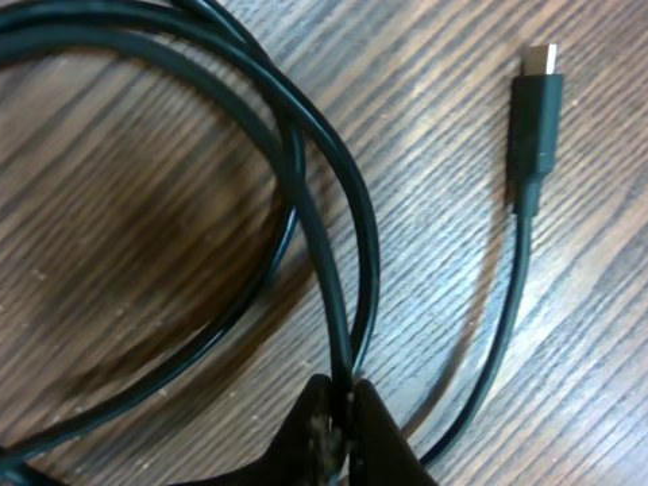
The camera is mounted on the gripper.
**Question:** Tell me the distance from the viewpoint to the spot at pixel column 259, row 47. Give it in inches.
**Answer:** 3.8 inches

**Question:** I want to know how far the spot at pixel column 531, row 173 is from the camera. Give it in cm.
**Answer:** 10.6 centimeters

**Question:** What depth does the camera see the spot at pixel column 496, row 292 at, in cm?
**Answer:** 12.4 centimeters

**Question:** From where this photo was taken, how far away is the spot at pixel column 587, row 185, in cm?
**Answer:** 11.8 centimeters

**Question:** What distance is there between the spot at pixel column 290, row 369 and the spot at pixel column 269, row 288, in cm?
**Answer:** 2.5 centimeters

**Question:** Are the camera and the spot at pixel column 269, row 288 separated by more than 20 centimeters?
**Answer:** Nope

